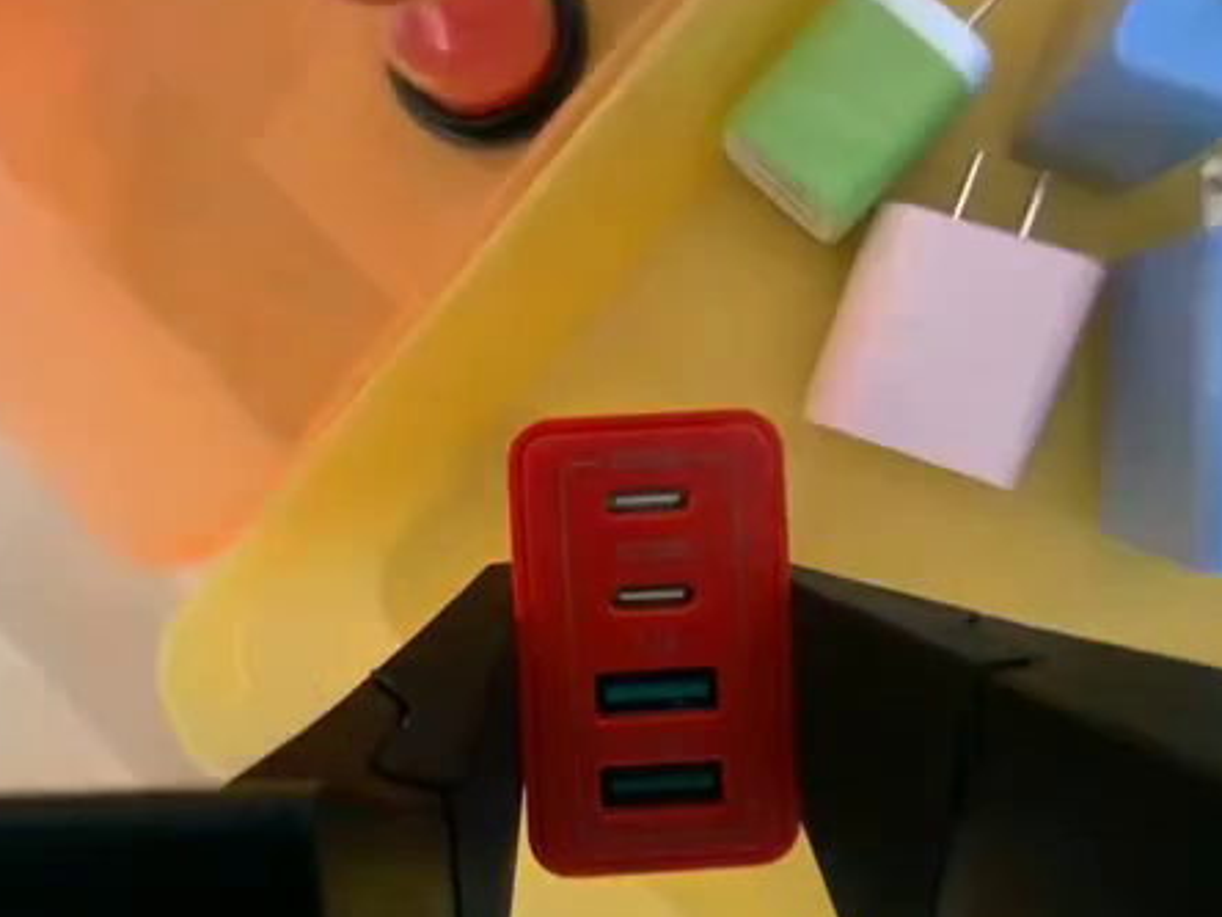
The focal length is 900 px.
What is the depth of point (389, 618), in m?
0.22
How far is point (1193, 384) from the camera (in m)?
0.14
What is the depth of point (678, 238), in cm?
19.6
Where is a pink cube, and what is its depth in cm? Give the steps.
Location: (959, 334)
Edges: (851, 267), (1071, 354)
Apparent span = sqrt((1071 - 851)^2 + (354 - 267)^2) = 237 px
True span ≈ 4.1 cm
Distance = focal length * true span / apparent span = 900 * 4.1 / 237 = 15.6 cm
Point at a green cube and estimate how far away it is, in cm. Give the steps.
Location: (854, 100)
Edges: (790, 44), (920, 155)
Apparent span = sqrt((920 - 790)^2 + (155 - 44)^2) = 171 px
True span ≈ 3.1 cm
Distance = focal length * true span / apparent span = 900 * 3.1 / 171 = 16.3 cm
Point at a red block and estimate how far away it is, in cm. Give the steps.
Location: (653, 637)
Edges: (641, 413), (666, 870)
Apparent span = sqrt((666 - 641)^2 + (870 - 413)^2) = 458 px
True span ≈ 4.6 cm
Distance = focal length * true span / apparent span = 900 * 4.6 / 458 = 9.0 cm
